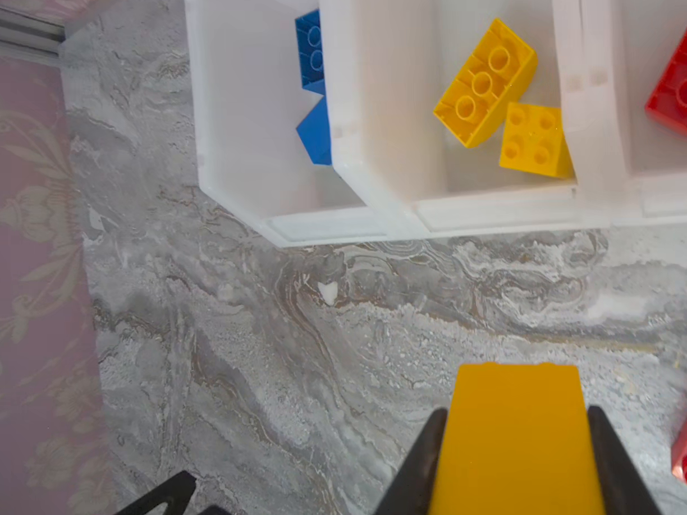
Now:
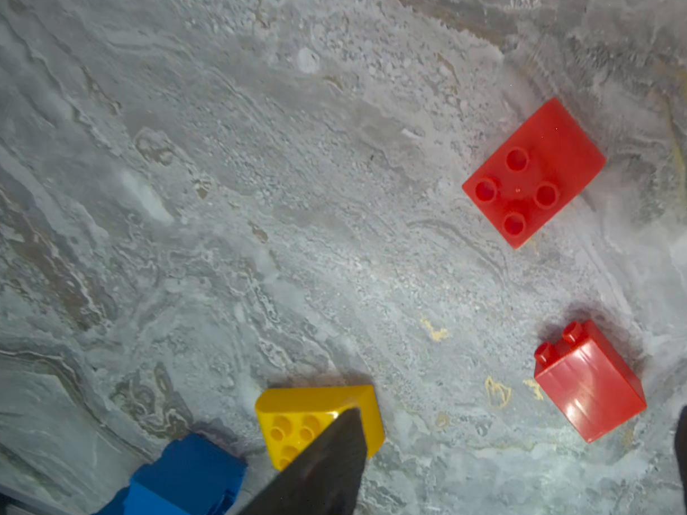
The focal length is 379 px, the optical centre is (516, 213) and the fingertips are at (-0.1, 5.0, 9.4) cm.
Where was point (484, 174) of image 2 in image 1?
[684, 456]
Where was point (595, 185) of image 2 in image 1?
out of view
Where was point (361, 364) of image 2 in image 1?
out of view
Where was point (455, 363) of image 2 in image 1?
out of view
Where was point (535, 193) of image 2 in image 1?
out of view
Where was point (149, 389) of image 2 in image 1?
out of view
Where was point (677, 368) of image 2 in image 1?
out of view
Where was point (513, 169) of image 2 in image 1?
out of view
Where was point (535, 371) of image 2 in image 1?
out of view
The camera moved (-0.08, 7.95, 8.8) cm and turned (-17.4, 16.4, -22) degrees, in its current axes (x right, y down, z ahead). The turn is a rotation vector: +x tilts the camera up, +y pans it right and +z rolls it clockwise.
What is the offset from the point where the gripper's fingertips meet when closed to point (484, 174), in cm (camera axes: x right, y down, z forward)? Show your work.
Match in image 1: (684, 456)
Lens distortion: small, but non-square pixels can throw off triangulation
Depth ~ 14.3 cm
Right of the camera = (x - centre x) * depth / focal length = (484 - 516) * 14.3 / 379 = -1.2 cm
Down from the camera = (y - centre y) * depth / focal length = (174 - 213) * 14.3 / 379 = -1.5 cm
From the fingertips = (right, down, depth) - fingertips = (-1.2, -1.5, 14.3) - (-0.1, 5.0, 9.4) = (-1.1, -6.5, 4.9) cm
Would closing now pinch that exact spot? no
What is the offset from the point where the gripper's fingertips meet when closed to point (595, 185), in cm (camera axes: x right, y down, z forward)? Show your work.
Match in image 1: out of view, so can't triangulate
Depth ~ 15.8 cm
Right of the camera = (x - centre x) * depth / focal length = (595 - 516) * 15.8 / 379 = 3.3 cm
Down from the camera = (y - centre y) * depth / focal length = (185 - 213) * 15.8 / 379 = -1.2 cm
From the fingertips = (right, down, depth) - fingertips = (3.3, -1.2, 15.8) - (-0.1, 5.0, 9.4) = (3.4, -6.2, 6.4) cm
Would closing now pinch that exact spot? no
